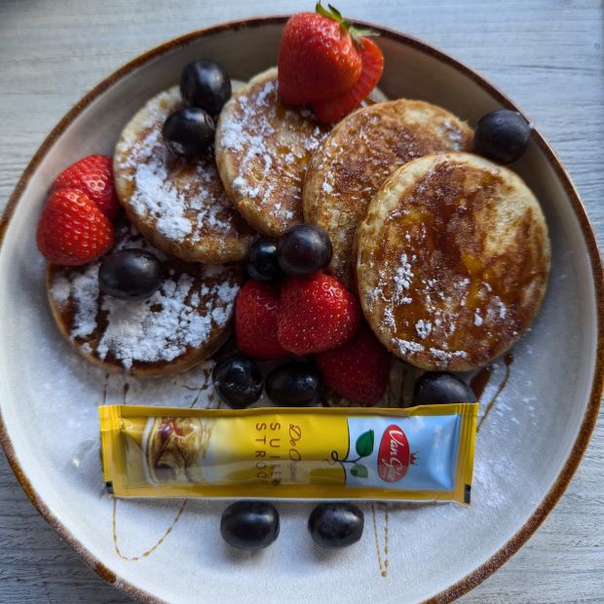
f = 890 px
The golden brown pancake at 452,260 lies at roughly 12 inches from the camera.
The width of the golden brown pancake at 452,260 is 3 inches.
The pancake with powdered sugar at 148,320 has a depth from the camera of 12 inches.
Between the blueberry at 441,389 and the foil packet, the one that would be longer end to end is the foil packet.
